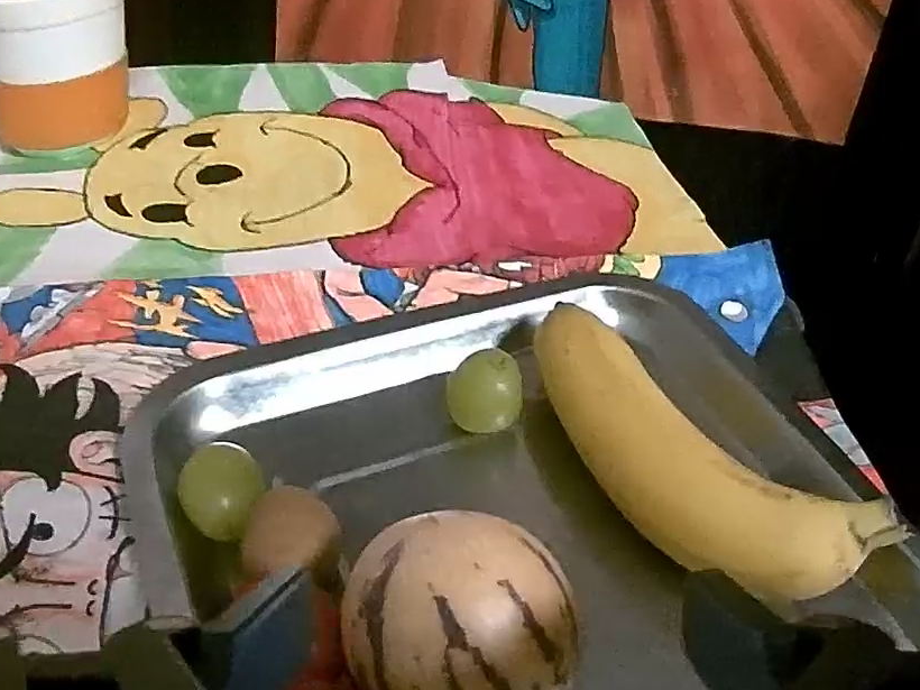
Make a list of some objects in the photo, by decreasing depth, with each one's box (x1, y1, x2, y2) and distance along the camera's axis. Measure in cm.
- green grape: [445, 348, 523, 433], 25.3 cm
- yellow banana: [535, 304, 909, 607], 21.5 cm
- green grape: [176, 443, 265, 542], 21.3 cm

